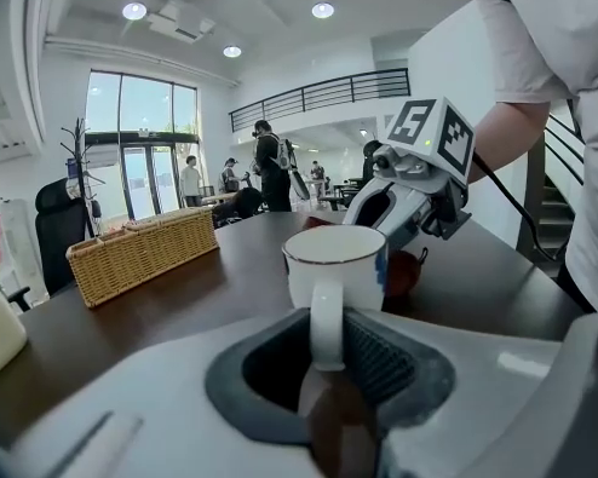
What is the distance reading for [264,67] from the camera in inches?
171.12

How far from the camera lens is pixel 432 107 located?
108 mm

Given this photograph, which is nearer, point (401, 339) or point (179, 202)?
point (401, 339)

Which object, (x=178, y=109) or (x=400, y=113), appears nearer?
(x=400, y=113)

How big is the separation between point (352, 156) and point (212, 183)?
181.03 inches

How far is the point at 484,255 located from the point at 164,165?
6321 millimetres

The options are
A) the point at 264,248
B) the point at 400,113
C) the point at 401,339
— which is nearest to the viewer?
the point at 401,339

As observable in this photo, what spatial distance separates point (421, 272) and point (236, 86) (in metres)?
7.62

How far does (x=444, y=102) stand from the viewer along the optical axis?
0.10 meters

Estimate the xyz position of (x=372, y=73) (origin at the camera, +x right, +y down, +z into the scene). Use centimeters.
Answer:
(174.7, -416.0, 322.3)

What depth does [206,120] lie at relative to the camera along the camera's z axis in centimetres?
486.4

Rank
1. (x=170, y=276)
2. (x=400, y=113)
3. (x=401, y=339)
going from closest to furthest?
(x=401, y=339) < (x=400, y=113) < (x=170, y=276)

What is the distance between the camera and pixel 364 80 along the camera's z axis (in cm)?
338.8

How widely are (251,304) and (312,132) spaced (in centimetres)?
565.7

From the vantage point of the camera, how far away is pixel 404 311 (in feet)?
0.56

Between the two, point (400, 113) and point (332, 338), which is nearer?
point (332, 338)

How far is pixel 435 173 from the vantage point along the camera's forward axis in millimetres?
131

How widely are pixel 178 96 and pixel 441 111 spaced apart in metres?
6.90

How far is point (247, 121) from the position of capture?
5321 millimetres

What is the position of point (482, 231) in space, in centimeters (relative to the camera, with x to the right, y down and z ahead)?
(42.6, -0.4, 30.3)

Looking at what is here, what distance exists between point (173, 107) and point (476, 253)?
6.83 meters

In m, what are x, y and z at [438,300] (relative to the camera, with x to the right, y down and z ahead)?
(0.156, 0.076, 0.170)

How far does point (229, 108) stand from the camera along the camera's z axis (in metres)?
5.34
